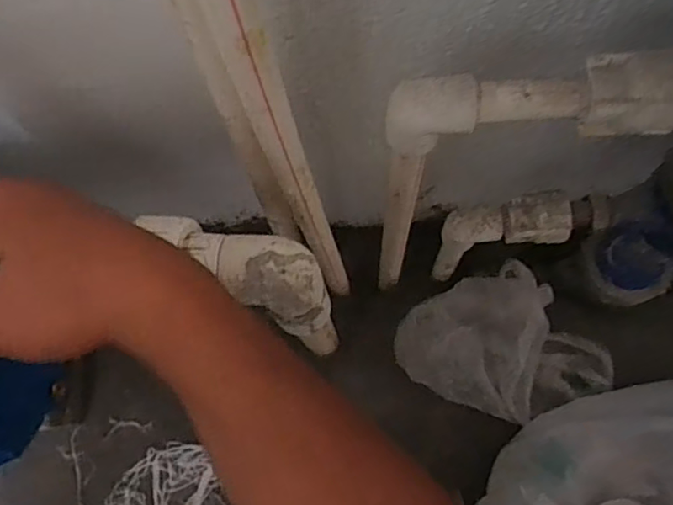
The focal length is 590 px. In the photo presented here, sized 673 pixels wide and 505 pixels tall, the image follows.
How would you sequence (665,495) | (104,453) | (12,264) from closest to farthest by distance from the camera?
1. (12,264)
2. (665,495)
3. (104,453)

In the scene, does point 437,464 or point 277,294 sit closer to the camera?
point 277,294

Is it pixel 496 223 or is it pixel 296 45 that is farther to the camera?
pixel 496 223

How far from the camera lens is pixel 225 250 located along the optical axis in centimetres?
33.9

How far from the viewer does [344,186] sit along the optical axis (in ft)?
1.753

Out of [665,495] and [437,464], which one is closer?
[665,495]

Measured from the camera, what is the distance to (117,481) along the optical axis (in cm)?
60.4

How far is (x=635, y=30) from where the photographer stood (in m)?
0.341

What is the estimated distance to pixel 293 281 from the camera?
0.338m

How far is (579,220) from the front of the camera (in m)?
0.467

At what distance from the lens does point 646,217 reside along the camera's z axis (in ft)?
1.535

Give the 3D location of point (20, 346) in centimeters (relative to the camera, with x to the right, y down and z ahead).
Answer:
(-12.5, 3.7, 23.9)

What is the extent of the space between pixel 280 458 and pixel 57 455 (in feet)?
1.540

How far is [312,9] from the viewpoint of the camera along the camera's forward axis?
31.6 centimetres

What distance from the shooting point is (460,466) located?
0.639 meters

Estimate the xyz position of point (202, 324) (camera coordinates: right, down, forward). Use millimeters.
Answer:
(-55, 29, 243)

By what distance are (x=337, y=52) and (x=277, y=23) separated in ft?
0.140

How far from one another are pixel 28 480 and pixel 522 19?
0.623m

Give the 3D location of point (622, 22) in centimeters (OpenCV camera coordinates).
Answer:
(16.6, -13.4, 33.8)

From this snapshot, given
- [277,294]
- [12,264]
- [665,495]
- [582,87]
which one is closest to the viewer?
[12,264]

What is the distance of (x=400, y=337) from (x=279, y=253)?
0.932 ft

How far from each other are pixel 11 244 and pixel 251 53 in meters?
0.122

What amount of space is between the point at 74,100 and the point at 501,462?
17.87 inches
